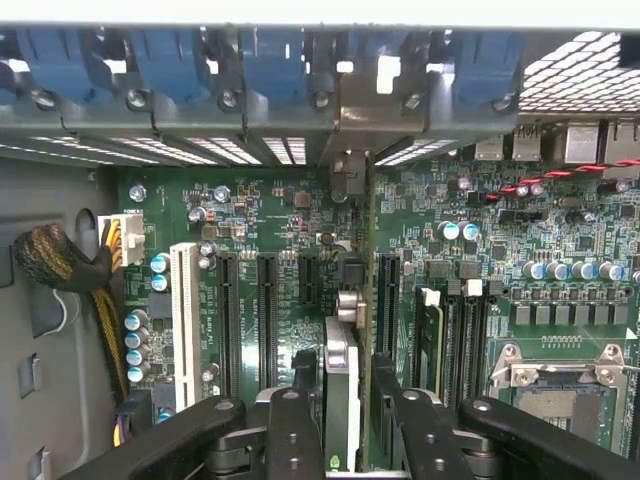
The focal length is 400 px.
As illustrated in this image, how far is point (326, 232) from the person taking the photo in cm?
20.1

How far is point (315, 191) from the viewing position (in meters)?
0.198

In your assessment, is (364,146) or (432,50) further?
(364,146)

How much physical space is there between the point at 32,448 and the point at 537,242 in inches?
9.54

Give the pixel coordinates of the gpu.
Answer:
(352, 300)

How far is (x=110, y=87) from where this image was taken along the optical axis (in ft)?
0.272

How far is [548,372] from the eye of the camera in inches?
8.24

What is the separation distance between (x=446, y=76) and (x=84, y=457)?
0.215 meters

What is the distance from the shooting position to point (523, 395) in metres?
0.211

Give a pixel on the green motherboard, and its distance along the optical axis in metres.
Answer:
(470, 215), 0.201 metres

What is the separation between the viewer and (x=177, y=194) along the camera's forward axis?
19.7cm

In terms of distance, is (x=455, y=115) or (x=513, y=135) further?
(x=513, y=135)

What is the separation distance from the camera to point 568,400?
8.35 inches

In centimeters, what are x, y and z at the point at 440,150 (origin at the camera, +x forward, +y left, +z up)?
(13.3, -4.1, 3.2)

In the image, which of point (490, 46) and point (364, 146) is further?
point (364, 146)

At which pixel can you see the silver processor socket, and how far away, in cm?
[560, 390], 21.1 cm

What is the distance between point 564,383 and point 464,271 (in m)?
0.085

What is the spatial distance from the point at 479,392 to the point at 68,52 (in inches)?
8.74

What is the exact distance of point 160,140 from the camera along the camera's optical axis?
0.108 metres

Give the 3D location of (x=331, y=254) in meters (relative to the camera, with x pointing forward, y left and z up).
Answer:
(0.202, -0.006, -0.005)
